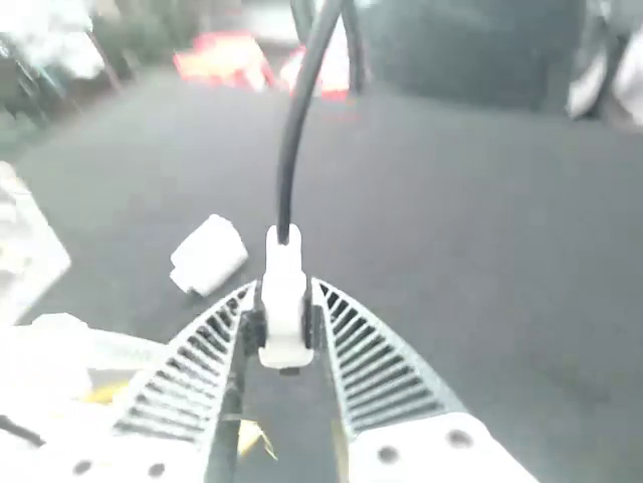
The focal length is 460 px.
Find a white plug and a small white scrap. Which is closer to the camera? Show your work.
White plug: pixel (284, 351), depth ≈ 12.6 cm
Small white scrap: pixel (213, 252), depth ≈ 33.6 cm
Depths: 12.6 < 33.6
Closer: white plug
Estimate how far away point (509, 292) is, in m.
0.293
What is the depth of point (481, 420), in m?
0.234
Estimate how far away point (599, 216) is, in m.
0.328
